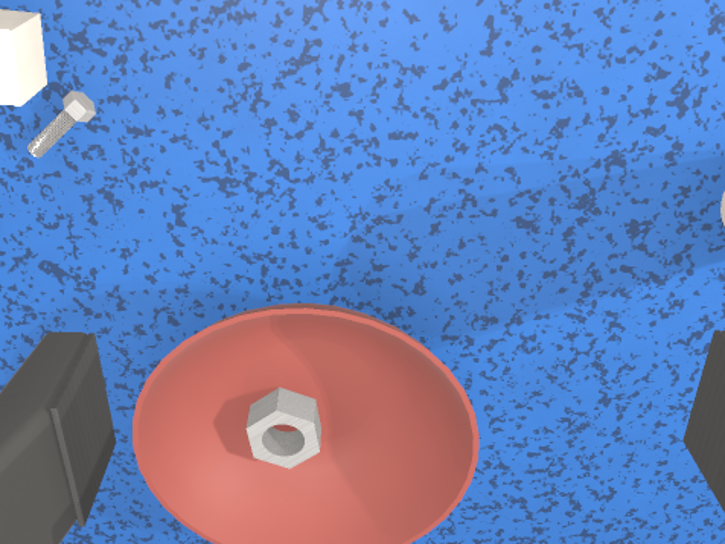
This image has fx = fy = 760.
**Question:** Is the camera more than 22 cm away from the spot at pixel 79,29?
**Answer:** Yes.

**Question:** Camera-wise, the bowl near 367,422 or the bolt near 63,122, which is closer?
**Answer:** The bolt.

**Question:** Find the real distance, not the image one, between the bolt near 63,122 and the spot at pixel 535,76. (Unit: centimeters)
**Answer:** 21.8 cm.

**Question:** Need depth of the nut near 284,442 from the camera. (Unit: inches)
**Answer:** 17.4 in.

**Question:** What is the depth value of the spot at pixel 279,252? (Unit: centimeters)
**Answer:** 39.4 cm.

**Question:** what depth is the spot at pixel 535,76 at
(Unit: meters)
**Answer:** 0.348 m.

